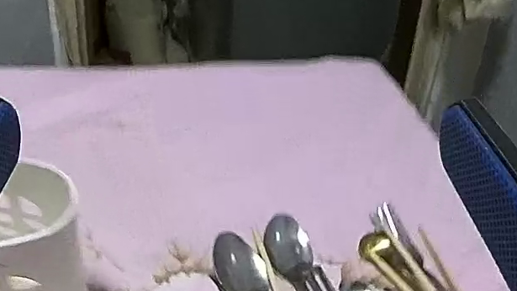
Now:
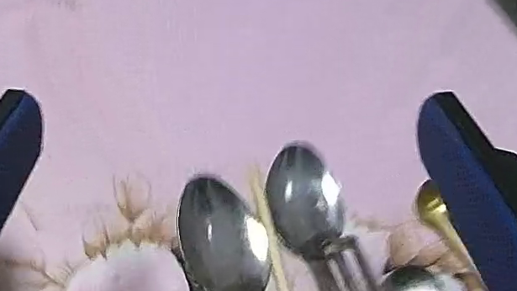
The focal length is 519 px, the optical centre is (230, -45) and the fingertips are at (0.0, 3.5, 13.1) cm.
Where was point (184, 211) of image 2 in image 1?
[217, 252]
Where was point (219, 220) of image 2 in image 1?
[239, 256]
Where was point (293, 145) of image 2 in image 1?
[279, 215]
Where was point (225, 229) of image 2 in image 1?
[243, 261]
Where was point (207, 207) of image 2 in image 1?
[231, 249]
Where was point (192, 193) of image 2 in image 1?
[221, 241]
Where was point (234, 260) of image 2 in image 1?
[249, 278]
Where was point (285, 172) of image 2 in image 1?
[274, 230]
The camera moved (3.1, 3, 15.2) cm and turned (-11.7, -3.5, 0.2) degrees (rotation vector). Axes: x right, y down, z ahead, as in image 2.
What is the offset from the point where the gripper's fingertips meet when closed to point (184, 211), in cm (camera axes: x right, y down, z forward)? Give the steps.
In image 1: (217, 252)
Lens distortion: too large to triangulate
Depth ≈ 19.7 cm
Right of the camera ≈ -1.9 cm
Down from the camera ≈ 10.7 cm
Offset = (right, down, depth) − fingertips = (-1.9, 10.7, 19.7) − (0.0, 3.5, 13.1) = (-1.9, 7.2, 6.6) cm
If I closed now, would that point be between the fingertips? no
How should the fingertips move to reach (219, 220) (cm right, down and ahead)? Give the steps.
In image 1: (239, 256)
Lens distortion: too large to triangulate
Depth ≈ 19.3 cm
Right of the camera ≈ -0.5 cm
Down from the camera ≈ 10.9 cm
Offset = (right, down, depth) − fingertips = (-0.5, 10.9, 19.3) − (0.0, 3.5, 13.1) = (-0.5, 7.4, 6.2) cm
If I closed now, would that point be between the fingertips? no
